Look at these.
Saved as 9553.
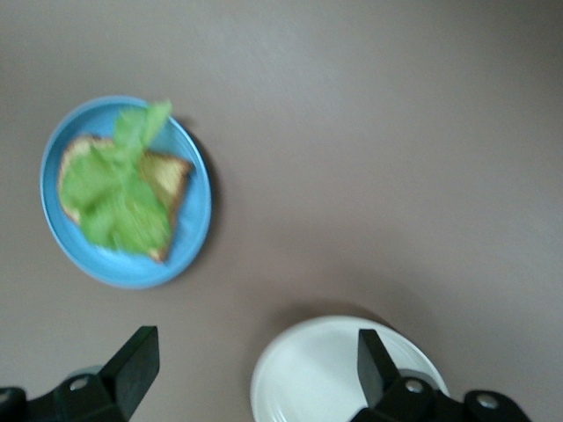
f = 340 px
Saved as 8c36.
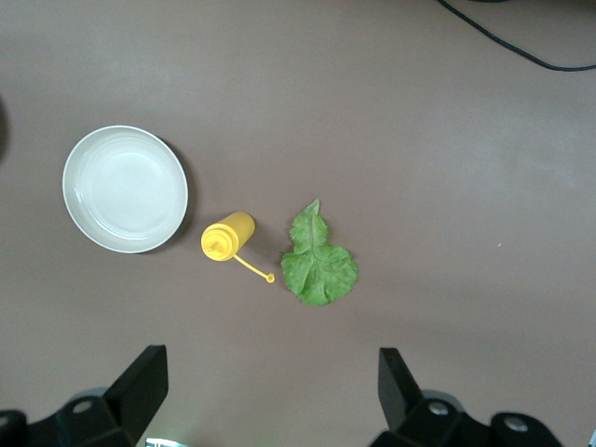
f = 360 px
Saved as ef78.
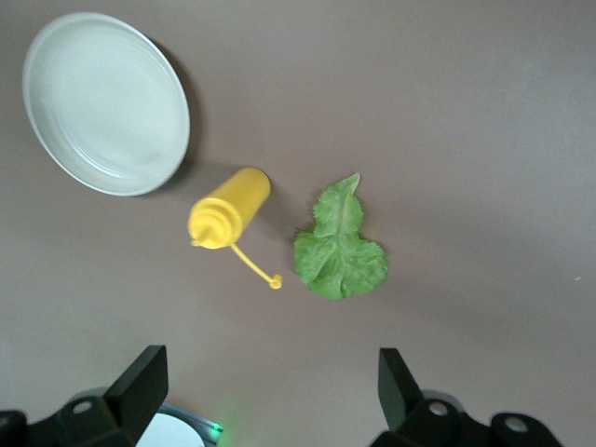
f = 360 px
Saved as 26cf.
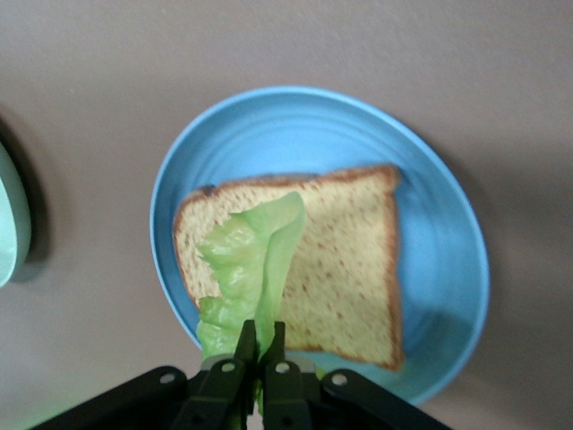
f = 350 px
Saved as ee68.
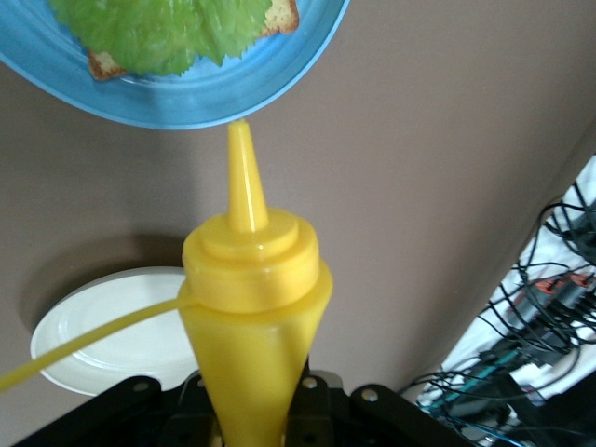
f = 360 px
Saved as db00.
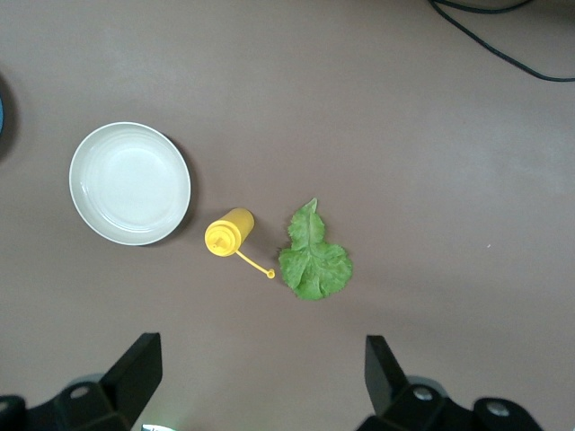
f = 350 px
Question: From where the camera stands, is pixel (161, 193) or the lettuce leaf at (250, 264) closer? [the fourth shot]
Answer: the lettuce leaf at (250, 264)

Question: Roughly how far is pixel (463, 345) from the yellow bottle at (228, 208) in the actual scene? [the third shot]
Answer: 15.2 inches

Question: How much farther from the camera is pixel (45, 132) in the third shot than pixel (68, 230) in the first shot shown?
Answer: 2.4 inches

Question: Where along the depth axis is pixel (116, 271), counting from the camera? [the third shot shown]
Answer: 20.7 inches

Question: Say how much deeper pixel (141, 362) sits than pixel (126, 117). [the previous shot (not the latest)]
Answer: 7.3 inches

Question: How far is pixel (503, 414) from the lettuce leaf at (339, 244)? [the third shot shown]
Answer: 13.6 inches

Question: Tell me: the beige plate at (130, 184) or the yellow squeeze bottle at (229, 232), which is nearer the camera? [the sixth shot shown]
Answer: the yellow squeeze bottle

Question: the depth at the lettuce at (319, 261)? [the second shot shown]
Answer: 22.6 inches

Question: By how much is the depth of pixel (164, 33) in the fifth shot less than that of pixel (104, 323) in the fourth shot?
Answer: 6.3 inches

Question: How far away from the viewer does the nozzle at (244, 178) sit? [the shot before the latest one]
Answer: 3.9 inches

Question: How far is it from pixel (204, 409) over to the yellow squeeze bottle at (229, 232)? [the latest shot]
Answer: 16.2 inches

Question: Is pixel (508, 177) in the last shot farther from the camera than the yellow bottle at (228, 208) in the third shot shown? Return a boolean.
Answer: true

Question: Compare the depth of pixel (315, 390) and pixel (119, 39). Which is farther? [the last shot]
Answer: pixel (315, 390)

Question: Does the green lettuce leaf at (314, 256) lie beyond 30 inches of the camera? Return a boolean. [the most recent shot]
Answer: false

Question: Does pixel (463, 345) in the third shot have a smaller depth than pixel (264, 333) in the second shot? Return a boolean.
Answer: true

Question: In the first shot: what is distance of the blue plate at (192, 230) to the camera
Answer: 14.1 inches

